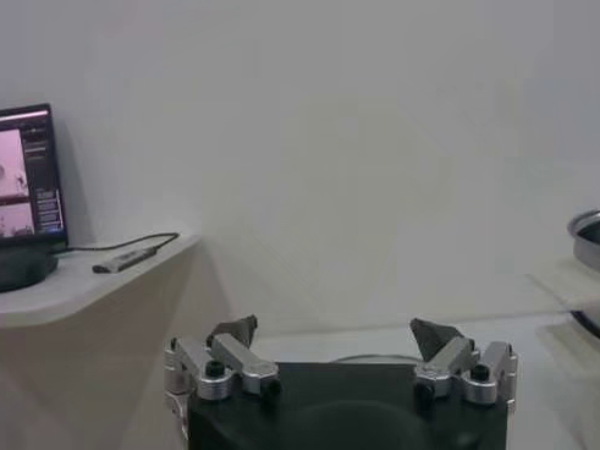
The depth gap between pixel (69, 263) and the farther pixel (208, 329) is 6 inches.
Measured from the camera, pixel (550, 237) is 25 inches away.
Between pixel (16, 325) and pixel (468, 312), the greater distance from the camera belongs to pixel (468, 312).
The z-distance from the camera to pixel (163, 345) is 31 inches.
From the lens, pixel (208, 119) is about 27 inches away.
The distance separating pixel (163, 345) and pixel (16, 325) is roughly 16 inches.
